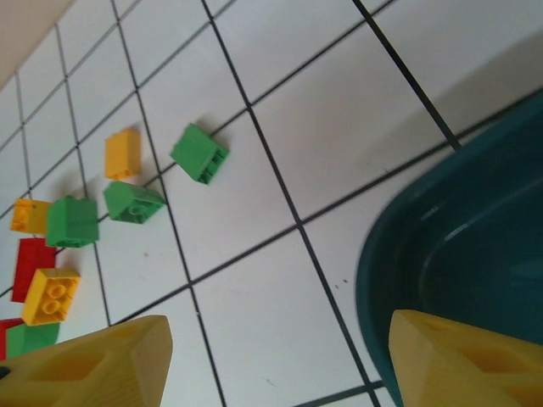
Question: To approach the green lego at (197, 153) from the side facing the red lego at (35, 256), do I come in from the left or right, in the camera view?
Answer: left

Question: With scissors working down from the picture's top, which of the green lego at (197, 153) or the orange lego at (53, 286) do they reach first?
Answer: the green lego

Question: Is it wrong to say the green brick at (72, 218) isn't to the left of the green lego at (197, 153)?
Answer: yes

